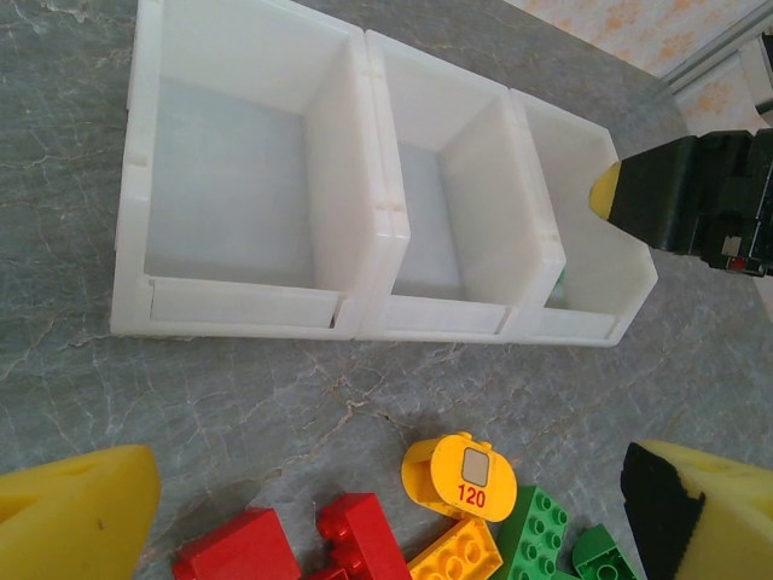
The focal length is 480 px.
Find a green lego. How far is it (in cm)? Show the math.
Pixel: (529, 538)
Endpoints: (500, 530), (561, 544)
Apparent size = √((561 - 500)² + (544 - 530)²) = 63 px
Actual size ≈ 4.0 cm
Distance from the camera = focal length · actual size / apparent size = 480 · 4.0 / 63 = 30.5 cm
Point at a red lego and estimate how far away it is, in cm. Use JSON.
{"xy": [353, 522], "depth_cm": 22.7}
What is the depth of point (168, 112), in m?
0.28
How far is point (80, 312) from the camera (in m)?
0.23
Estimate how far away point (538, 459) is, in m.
0.34
